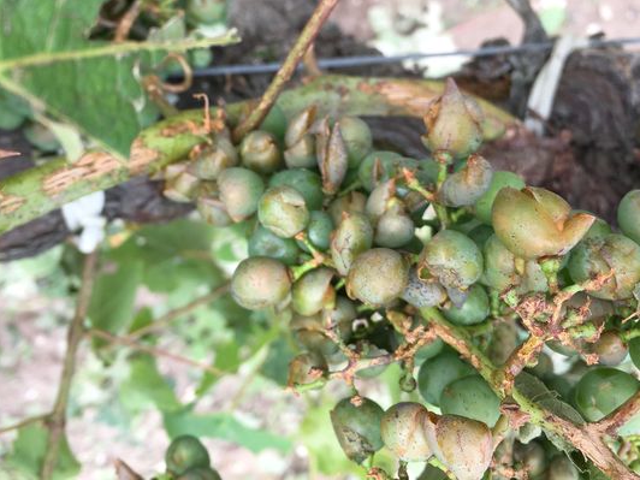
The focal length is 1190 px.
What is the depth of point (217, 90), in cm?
35.1
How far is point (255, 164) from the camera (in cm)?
29.2
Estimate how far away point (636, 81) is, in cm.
35.1
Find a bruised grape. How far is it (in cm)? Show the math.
Location: (537, 223)
Opposite edges: (492, 212), (584, 233)
Size in pixels = √((584 - 492)² + (233 - 212)²) = 94 px
Actual size ≈ 1.9 cm
Distance = focal length · actual size / size in pixels = 1190 · 1.9 / 94 = 24.1 cm
